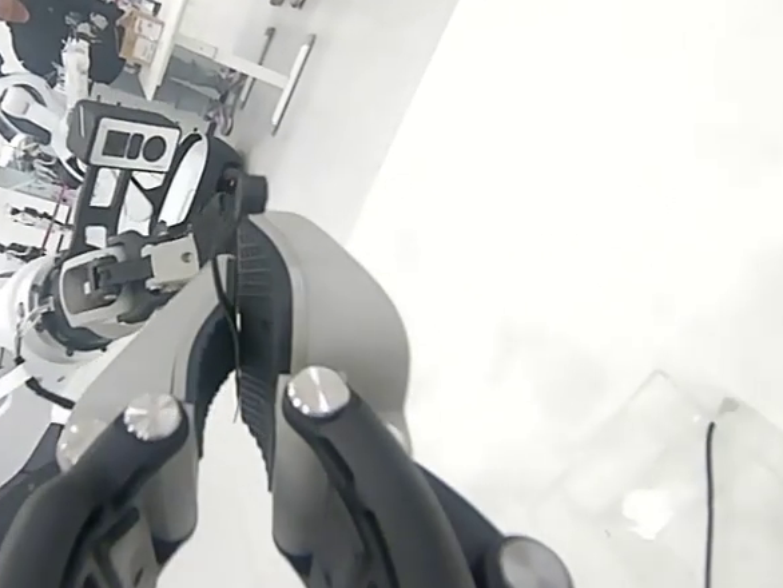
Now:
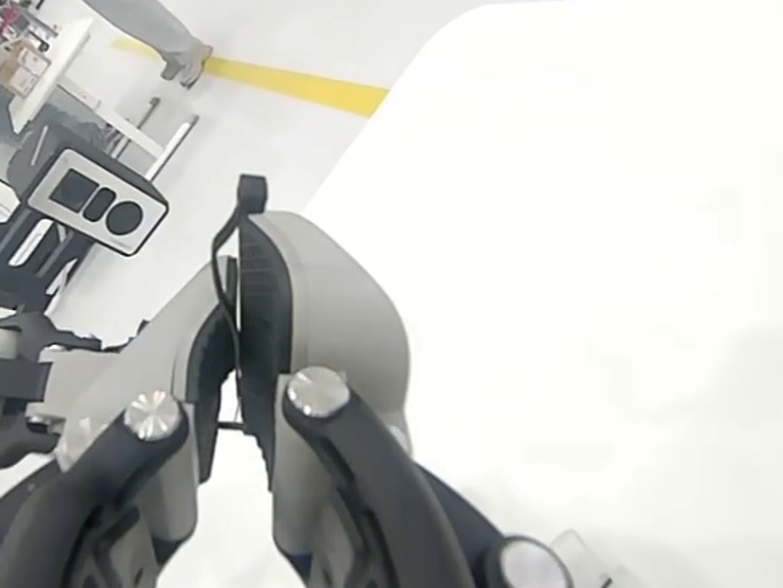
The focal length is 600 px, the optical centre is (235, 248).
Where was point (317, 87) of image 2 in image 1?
out of view
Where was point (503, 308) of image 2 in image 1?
[603, 168]
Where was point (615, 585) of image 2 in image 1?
[725, 412]
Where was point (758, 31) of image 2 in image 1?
out of view
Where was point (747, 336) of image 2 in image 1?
out of view
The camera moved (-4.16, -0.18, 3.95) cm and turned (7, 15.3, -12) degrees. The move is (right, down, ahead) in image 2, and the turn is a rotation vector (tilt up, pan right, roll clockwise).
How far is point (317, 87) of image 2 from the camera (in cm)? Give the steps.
Same point in image 1: out of view, so can't triangulate
Estimated depth ~ 208.2 cm
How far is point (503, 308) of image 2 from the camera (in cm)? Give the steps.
Same point in image 1: (603, 168)
Lens distortion: small
Corrected for the turn = (603, 168) rotated by (-7, -15.3, 12) degrees = (410, 300)
Parallax in x = 410 - 503 = -93 px
Pixels from centre = 410 - 235 = 175 px
Depth = (focal length * move right - pixels from centre * move ahead) / parallax = (600 * (-4.16) - 175 * 3.95) / (-93) = (-2496 - 691.25) / (-93) = -3187.25 / (-93) = 34.3 cm
